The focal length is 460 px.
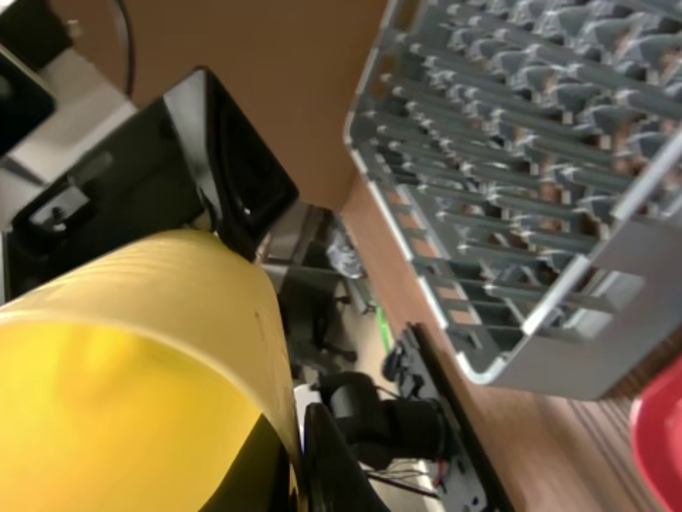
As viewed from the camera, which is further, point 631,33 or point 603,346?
point 631,33

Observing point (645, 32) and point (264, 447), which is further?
point (645, 32)

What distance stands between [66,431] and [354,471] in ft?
0.29

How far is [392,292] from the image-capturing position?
0.72 meters

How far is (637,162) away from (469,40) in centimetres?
27.8

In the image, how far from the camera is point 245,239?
0.14m

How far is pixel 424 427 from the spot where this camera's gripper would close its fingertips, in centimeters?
43.7

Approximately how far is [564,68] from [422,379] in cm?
35.9

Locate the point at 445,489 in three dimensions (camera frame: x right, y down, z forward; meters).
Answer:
(0.108, 0.244, 0.493)

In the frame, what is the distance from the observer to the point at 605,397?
379 millimetres

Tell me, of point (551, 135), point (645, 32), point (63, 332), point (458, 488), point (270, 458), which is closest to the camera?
point (270, 458)

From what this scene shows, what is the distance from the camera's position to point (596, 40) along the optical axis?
1.316 feet

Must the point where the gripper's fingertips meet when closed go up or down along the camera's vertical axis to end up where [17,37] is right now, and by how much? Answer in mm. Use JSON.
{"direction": "up", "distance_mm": 115}

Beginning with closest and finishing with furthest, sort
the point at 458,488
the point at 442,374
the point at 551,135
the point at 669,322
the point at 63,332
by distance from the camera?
1. the point at 63,332
2. the point at 669,322
3. the point at 551,135
4. the point at 458,488
5. the point at 442,374

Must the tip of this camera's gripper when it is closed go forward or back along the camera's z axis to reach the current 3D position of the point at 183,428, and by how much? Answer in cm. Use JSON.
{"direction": "forward", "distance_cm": 3.5}

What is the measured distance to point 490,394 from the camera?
493 mm

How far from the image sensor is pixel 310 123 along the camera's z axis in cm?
83.2

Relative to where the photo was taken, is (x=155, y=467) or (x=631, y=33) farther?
(x=631, y=33)

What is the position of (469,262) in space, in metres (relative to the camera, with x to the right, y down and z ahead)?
(0.134, 0.007, 0.502)

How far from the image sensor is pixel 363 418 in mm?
444

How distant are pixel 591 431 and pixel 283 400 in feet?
1.25

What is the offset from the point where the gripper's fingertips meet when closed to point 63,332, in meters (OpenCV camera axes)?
(-0.061, -0.015, 0.016)

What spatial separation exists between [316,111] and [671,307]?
2.076 feet

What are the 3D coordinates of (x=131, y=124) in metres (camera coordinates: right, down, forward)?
(-0.080, -0.050, 0.169)

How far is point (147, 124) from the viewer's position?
170mm

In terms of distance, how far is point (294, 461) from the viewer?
74mm

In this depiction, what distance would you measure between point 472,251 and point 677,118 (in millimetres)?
169
